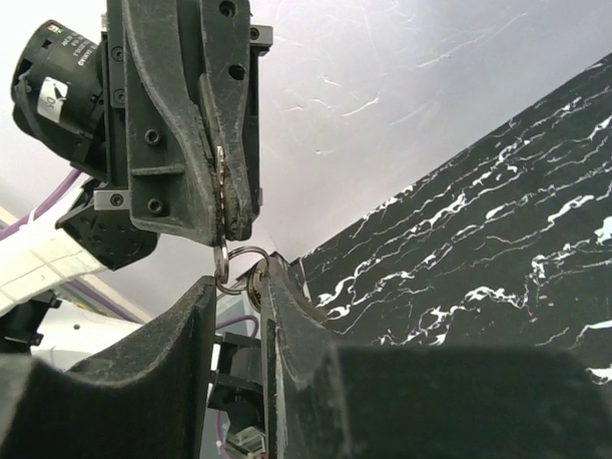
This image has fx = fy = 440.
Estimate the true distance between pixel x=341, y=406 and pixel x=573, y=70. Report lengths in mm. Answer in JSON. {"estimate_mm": 801}
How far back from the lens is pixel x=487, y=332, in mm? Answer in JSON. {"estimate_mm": 492}
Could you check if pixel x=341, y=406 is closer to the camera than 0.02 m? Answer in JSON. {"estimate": false}
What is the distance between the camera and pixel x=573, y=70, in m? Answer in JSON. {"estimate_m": 0.687}
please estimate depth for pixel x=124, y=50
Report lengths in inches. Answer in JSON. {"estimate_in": 6.9}
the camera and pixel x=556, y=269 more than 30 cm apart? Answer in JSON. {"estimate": true}
